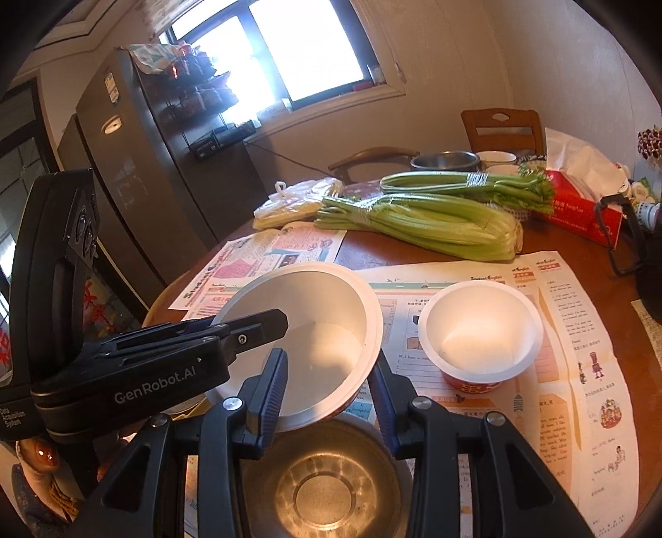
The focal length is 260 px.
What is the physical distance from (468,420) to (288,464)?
0.178 metres

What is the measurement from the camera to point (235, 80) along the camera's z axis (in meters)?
1.047

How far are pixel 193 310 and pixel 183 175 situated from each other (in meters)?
0.725

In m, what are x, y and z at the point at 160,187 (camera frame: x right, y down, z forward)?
(-0.678, -0.414, 0.802)

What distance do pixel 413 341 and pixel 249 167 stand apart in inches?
54.76

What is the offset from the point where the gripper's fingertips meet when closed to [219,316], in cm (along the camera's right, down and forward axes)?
(-7.3, -1.9, 2.8)

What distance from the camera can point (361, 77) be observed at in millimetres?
1006

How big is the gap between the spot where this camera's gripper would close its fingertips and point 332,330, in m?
0.048

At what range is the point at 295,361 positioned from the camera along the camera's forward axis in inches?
6.75

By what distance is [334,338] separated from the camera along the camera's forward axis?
172 millimetres

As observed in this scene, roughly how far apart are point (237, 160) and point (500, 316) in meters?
1.385

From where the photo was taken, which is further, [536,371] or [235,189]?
[235,189]

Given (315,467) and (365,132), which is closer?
(315,467)

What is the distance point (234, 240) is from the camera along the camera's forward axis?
673 mm

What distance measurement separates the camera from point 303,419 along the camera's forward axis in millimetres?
99

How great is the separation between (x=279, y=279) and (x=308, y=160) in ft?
4.405

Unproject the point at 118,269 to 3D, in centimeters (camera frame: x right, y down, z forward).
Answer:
(-144.2, -14.3, 130.1)

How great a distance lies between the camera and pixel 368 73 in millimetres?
953

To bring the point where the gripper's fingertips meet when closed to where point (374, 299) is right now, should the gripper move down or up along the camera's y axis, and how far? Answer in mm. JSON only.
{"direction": "up", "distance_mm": 32}

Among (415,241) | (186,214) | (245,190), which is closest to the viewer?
(415,241)

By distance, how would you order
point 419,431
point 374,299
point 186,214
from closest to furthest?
1. point 419,431
2. point 374,299
3. point 186,214

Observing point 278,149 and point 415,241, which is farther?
point 278,149

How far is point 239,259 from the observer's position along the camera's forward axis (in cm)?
53.8

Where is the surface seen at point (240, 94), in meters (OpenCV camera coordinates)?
(-0.522, -1.157, 1.116)

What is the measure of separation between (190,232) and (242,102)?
0.900 m

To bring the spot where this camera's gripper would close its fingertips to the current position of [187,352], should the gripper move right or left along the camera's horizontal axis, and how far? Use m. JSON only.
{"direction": "left", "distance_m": 0.048}

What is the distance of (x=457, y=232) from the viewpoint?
0.296 m
